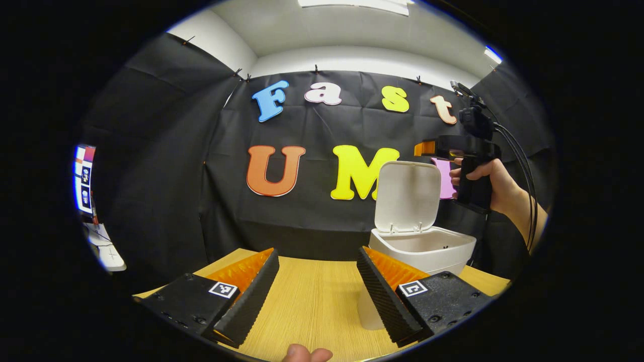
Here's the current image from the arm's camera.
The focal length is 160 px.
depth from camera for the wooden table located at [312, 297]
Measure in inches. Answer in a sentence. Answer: The depth is 14.3 inches.
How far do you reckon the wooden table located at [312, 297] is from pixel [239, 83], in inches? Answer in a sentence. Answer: They're about 53.5 inches apart.
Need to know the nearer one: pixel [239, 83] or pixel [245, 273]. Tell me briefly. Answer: Pixel [245, 273].
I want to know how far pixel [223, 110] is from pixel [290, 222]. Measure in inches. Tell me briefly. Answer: Roughly 32.6 inches in a straight line.
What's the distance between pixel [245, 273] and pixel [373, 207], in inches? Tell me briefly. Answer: Looks like 27.0 inches.
